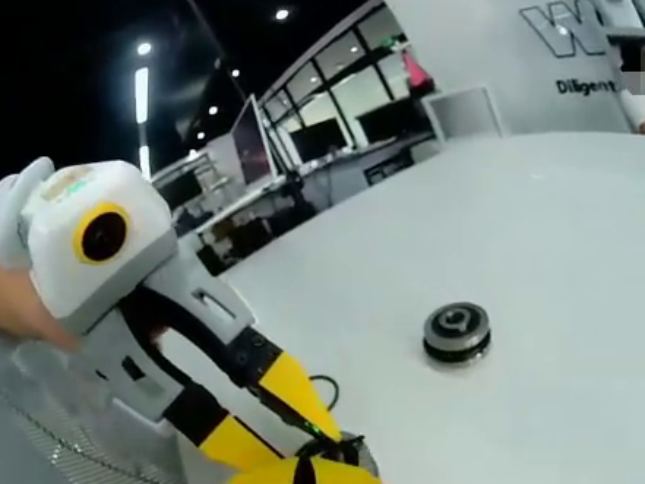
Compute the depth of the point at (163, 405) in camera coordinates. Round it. 11 cm.
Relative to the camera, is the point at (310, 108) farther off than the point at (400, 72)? Yes.
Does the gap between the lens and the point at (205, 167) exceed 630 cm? No.
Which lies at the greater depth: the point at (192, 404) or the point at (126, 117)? The point at (126, 117).
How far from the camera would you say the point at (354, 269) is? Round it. 36 cm.
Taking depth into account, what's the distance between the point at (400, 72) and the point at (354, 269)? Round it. 348 cm.
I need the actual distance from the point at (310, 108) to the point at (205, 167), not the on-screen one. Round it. 176 cm.
